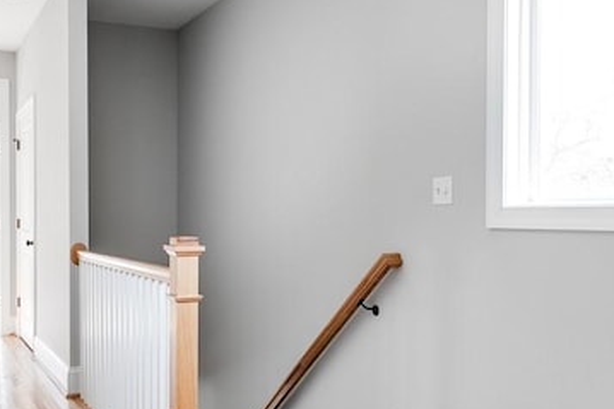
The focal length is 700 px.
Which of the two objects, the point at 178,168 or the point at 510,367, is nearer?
the point at 510,367

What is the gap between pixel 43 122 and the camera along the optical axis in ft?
16.5

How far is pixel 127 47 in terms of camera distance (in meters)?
5.56

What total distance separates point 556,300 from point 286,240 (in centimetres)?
192

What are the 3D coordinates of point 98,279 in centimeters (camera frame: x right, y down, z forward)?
(-110, 40, 359)

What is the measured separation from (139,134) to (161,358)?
10.6ft

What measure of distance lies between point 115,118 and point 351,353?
3048 millimetres

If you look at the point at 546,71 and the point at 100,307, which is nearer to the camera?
the point at 546,71

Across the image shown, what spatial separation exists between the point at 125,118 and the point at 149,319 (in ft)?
10.0

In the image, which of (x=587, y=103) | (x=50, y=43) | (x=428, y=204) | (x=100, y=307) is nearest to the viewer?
(x=587, y=103)

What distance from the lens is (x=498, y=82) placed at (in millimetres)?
2647

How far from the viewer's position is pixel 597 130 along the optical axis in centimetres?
243

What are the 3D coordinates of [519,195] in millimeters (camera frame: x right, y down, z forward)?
(758, -29, 2624)

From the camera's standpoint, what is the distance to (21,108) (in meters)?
5.90

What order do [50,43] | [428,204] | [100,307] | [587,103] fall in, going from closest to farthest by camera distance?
[587,103]
[428,204]
[100,307]
[50,43]

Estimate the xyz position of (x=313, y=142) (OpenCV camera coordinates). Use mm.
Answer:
(31, -332, 3826)

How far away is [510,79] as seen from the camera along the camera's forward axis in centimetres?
263

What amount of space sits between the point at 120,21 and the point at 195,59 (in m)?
0.69

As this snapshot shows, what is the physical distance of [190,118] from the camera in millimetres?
5479

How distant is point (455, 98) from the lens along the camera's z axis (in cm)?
284

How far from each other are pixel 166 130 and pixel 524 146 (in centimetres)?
364

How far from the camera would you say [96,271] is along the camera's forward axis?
360 cm

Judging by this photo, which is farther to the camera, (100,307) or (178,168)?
(178,168)
